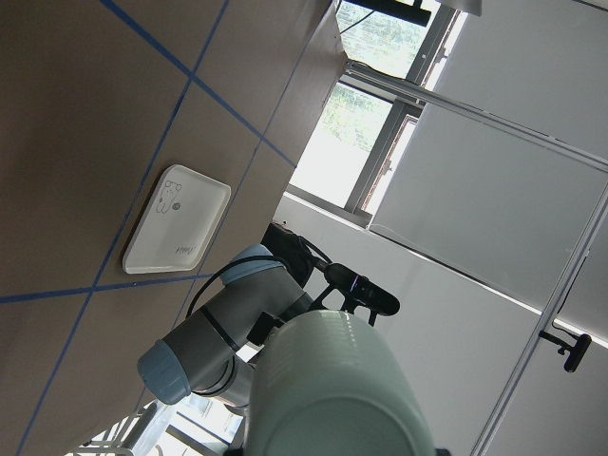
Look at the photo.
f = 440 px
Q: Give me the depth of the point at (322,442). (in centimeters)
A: 13.2 cm
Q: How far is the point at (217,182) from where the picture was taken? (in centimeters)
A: 97.6 cm
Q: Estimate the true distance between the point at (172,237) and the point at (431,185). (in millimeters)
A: 2006 mm
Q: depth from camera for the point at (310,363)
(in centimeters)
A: 15.1 cm
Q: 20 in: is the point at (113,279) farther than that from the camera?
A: yes
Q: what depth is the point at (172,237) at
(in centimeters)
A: 92.7 cm
